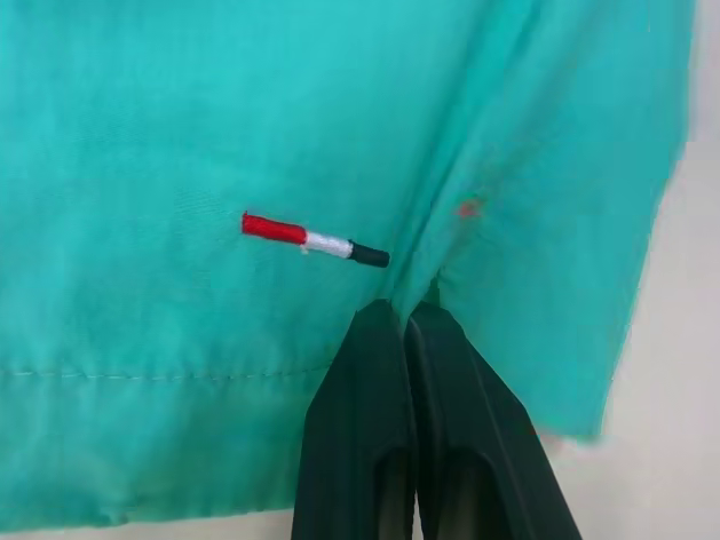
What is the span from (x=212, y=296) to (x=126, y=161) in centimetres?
2.9

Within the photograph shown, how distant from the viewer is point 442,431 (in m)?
0.061

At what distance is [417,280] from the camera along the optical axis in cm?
9.3

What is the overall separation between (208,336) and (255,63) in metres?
0.054

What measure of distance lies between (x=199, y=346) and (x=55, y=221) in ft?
0.111

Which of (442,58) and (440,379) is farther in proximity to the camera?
(442,58)

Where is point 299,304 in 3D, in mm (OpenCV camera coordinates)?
(-12, 7, 93)

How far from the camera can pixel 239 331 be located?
0.090 metres

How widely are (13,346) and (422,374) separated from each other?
7.2 cm

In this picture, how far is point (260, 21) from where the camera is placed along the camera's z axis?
0.281 ft

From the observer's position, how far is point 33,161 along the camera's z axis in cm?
7.8

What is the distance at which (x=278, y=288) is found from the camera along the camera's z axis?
9.2 cm

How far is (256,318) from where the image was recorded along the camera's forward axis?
0.091 m

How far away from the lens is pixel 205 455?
8.5cm

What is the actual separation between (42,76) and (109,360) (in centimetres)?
5.1

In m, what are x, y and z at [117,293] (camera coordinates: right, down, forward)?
(-0.045, 0.004, 0.083)

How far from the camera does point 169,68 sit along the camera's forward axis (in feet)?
0.268

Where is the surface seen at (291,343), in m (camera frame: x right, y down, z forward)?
(-0.014, 0.015, 0.093)

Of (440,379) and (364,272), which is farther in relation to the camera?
(364,272)
